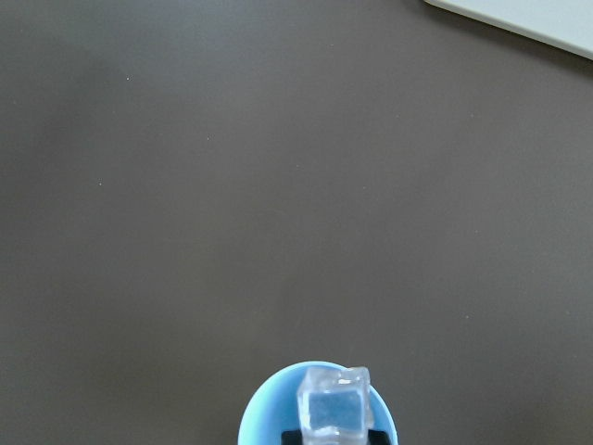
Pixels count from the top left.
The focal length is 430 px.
Which has the lower depth value, the spot at (197, 391) or the spot at (383, 102)?

The spot at (197, 391).

Which has the lower depth value, the spot at (381, 31) or the spot at (303, 237)?

The spot at (303, 237).

Which has the lower depth value, the spot at (130, 125) or the spot at (220, 379)?

The spot at (220, 379).

Give me the depth of the spot at (241, 203).

34.3 centimetres.

Straight-line distance, the spot at (220, 379) to the spot at (383, 102)?

25.0 centimetres.

Roughly how far is the spot at (241, 203) from the spot at (303, 237) in the actual scene?

5.9 centimetres.

